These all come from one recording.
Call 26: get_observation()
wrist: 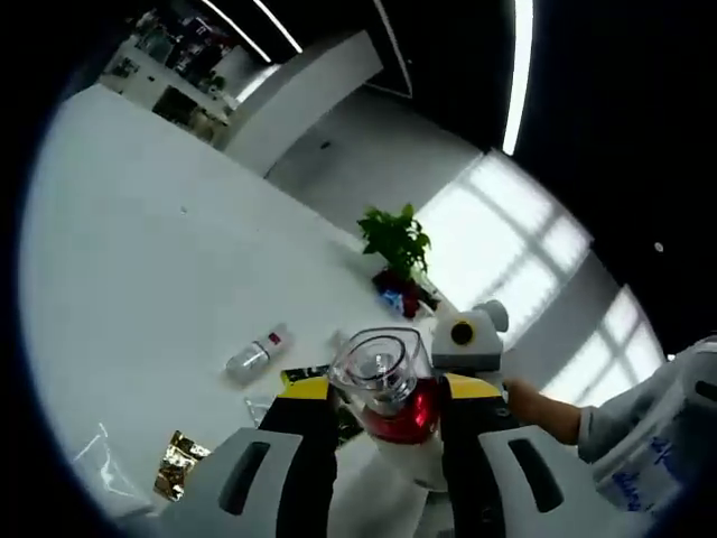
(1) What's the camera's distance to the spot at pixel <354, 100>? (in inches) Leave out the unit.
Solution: 108.1
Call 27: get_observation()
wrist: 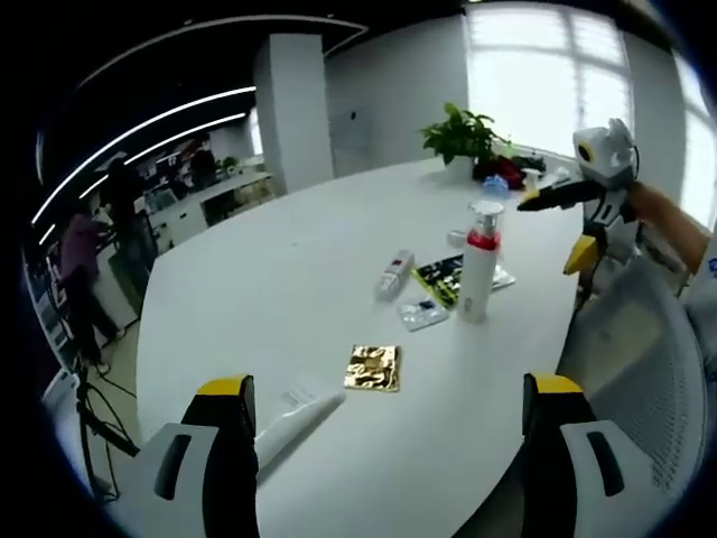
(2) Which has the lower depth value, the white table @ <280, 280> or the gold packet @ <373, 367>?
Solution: gold packet
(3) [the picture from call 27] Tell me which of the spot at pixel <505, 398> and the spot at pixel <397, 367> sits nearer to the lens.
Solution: spot at pixel <505, 398>
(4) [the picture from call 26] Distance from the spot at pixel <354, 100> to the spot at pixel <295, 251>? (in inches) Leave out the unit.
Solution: 128.9
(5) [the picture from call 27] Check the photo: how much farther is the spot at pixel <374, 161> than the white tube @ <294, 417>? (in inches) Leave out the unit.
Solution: 104.4
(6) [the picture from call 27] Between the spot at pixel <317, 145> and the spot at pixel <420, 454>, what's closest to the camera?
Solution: spot at pixel <420, 454>
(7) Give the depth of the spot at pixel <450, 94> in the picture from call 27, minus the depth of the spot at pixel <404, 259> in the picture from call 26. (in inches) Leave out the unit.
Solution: 30.4
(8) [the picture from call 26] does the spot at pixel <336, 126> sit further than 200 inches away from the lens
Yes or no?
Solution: No.
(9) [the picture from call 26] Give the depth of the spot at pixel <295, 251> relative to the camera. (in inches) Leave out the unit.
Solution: 24.5
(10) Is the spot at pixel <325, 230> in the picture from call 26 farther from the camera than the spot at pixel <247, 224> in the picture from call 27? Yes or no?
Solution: Yes.
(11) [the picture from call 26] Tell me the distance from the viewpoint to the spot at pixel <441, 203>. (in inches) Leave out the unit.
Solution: 92.5
